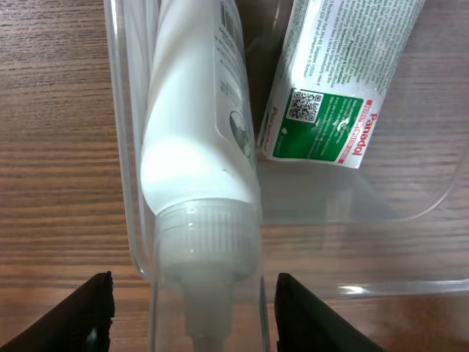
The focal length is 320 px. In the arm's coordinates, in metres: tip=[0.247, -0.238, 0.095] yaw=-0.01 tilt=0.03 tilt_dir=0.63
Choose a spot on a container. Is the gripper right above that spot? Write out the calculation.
Container: at (387, 228)
Going straight down, the gripper lands at: (190, 158)
Offset right in the picture ≈ 0.137 m
Offset up in the picture ≈ -0.052 m
Picture right, in the arm's axes = (cos(yaw), sin(yaw)) = (cos(-0.01), sin(-0.01)) = (1.000, -0.010)
Picture up, in the arm's axes = (-sin(yaw), cos(yaw)) = (0.010, 1.000)
Move = offset right · picture right + offset up · picture up = 0.137 · (1.000, -0.010) + (-0.052) · (0.010, 1.000) = (0.136, -0.053) m
New position = tip + move = (0.247, -0.238) + (0.136, -0.053) = (0.383, -0.291) m
Distance to move = √(0.136² + (-0.053)²) = 0.146 m
Lined up (within 0.02 m)? 0.146 ≥ 0.02, so no
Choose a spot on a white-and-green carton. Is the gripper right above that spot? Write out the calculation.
White-and-green carton: at (346, 38)
Going straight down, the gripper lands at: (190, 158)
Offset right in the picture ≈ 0.064 m
Offset up in the picture ≈ 0.069 m
Picture right, in the arm's axes = (cos(yaw), sin(yaw)) = (cos(-0.01), sin(-0.01)) = (1.000, -0.010)
Picture up, in the arm's axes = (-sin(yaw), cos(yaw)) = (0.010, 1.000)
Move = offset right · picture right + offset up · picture up = 0.064 · (1.000, -0.010) + 0.069 · (0.010, 1.000) = (0.065, 0.068) m
New position = tip + move = (0.247, -0.238) + (0.065, 0.068) = (0.312, -0.170) m
Distance to move = √(0.065² + 0.068²) = 0.094 m
Lined up (within 0.02 m)? 0.094 ≥ 0.02, so no
